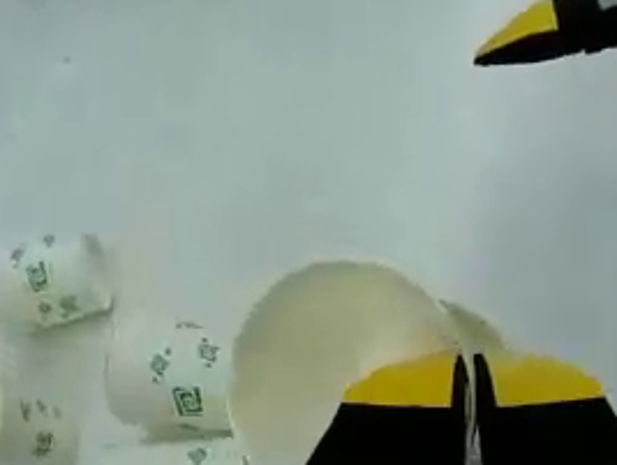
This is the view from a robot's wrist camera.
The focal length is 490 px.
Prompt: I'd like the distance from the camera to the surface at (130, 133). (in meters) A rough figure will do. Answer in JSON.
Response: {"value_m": 0.42}

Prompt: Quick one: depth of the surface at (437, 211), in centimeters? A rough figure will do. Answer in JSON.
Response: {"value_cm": 32}

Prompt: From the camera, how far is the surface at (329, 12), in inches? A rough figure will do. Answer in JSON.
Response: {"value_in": 18}

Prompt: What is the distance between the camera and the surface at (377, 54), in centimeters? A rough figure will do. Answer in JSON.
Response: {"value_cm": 41}

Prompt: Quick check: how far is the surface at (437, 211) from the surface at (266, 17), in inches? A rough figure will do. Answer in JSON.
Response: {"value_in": 11}

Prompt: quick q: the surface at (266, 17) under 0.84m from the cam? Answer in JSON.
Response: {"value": true}

